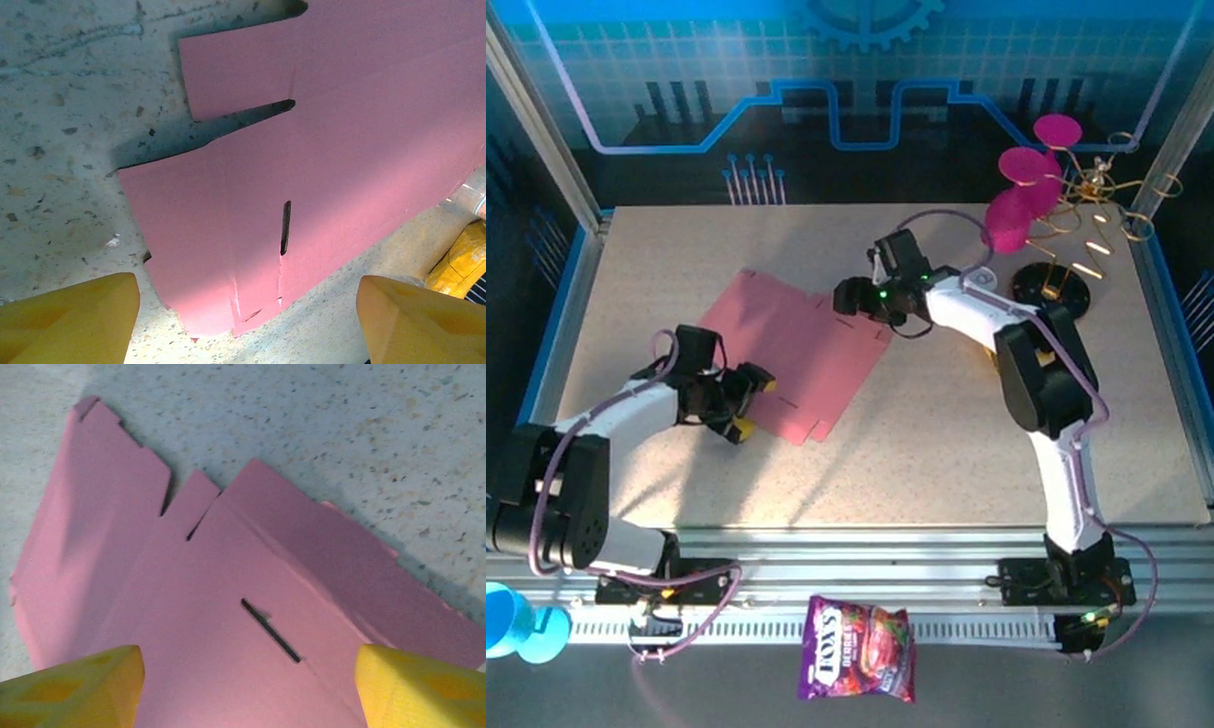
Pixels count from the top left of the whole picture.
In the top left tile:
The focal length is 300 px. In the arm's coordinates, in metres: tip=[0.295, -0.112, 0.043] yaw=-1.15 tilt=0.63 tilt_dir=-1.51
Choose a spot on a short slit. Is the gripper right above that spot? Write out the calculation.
Short slit: at (286, 227)
Where the gripper would land: (198, 225)
Gap right in the picture ≈ 0.046 m
Gap up in the picture ≈ -0.028 m
Picture right, in the arm's axes = (cos(yaw), sin(yaw)) = (cos(-1.15), sin(-1.15)) = (0.408, -0.913)
Picture up, in the arm's axes = (-sin(yaw), cos(yaw)) = (0.913, 0.408)
Move = gap right × picture right + gap up × picture up = 0.046 × (0.408, -0.913) + (-0.028) × (0.913, 0.408) = (-0.007, -0.053) m
New position = tip + move = (0.295, -0.112) + (-0.007, -0.053) = (0.288, -0.165) m
Length of the move = √((-0.007)² + (-0.053)²) = 0.053 m
Lined up (within 0.02 m)? 0.053 ≥ 0.02, so no
